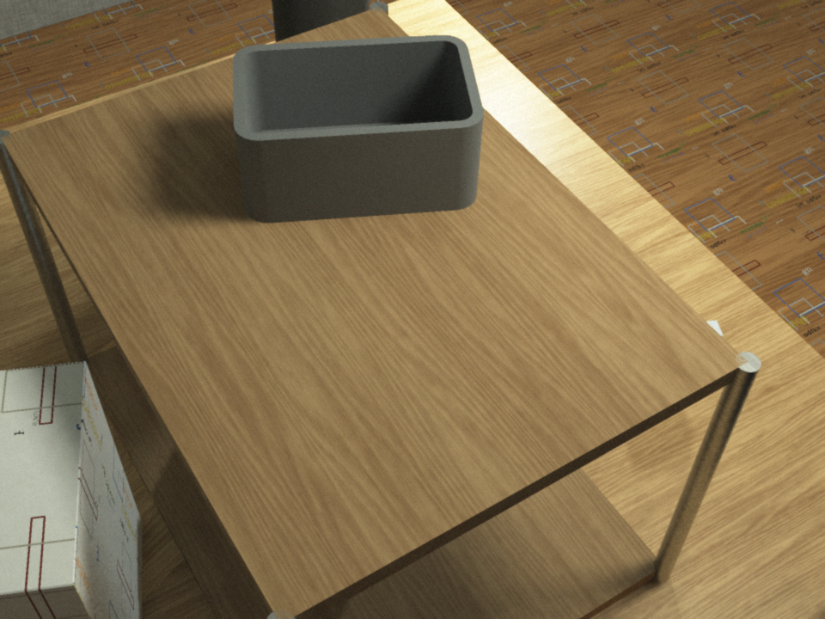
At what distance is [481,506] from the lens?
1.820 ft

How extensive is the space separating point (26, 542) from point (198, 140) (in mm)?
290

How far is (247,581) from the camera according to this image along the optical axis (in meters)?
0.80

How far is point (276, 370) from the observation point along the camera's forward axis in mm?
610

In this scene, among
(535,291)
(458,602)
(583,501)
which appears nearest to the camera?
(535,291)

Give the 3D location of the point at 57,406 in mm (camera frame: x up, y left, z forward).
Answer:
(-59, 218, 660)

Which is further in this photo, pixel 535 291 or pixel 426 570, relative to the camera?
pixel 426 570

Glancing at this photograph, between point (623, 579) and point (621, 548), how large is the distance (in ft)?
0.08

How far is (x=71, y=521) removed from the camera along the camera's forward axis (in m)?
0.61

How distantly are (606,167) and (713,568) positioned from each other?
0.46m

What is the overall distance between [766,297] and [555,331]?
1380 mm

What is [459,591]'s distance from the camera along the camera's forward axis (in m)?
0.79

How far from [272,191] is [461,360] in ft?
0.53

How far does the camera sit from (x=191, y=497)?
0.84 m

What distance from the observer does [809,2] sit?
8.214 ft

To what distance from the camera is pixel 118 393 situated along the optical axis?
0.91 m

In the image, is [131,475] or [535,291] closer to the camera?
[535,291]

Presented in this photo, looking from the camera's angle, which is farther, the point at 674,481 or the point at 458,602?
the point at 674,481

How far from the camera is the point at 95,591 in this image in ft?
2.10

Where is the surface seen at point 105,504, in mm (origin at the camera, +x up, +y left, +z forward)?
(-126, 200, 697)

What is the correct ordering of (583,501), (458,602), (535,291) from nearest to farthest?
(535,291) < (458,602) < (583,501)

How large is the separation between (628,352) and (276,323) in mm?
207

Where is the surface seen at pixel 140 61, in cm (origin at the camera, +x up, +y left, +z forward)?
(53.4, 58.6, 231.3)
